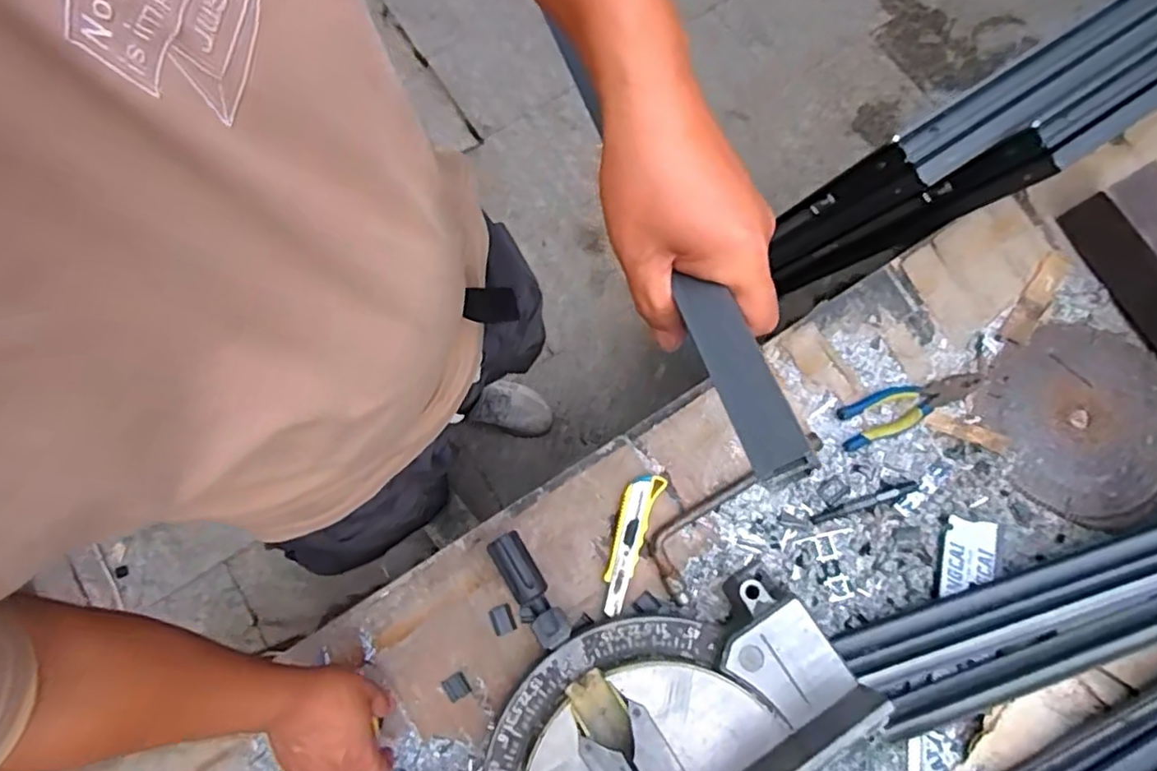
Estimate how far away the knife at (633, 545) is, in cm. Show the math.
Opposite edges: (654, 473), (603, 616)
Physical size across the view ≈ 17.6 cm
Size in pixels = √((654 - 603)² + (616 - 473)²) = 152 px
Focal length ≈ 650 px
Depth = focal length · physical size / size in pixels = 650 · 17.6 / 152 = 75.3 cm
